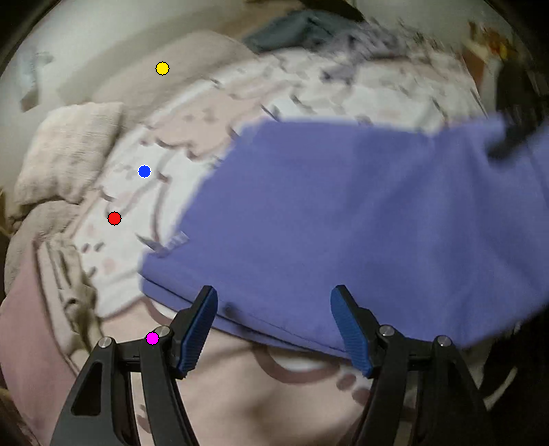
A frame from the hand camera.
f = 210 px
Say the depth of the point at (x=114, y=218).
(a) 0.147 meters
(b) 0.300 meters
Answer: (b) 0.300 meters
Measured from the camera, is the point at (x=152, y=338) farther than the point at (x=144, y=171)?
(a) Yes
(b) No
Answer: (b) No
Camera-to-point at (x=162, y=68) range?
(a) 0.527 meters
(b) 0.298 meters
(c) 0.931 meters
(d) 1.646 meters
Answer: (a) 0.527 meters
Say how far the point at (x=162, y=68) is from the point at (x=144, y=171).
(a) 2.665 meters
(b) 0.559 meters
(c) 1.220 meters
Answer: (b) 0.559 meters
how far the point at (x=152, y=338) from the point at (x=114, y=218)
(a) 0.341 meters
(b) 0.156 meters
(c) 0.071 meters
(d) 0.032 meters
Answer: (a) 0.341 meters
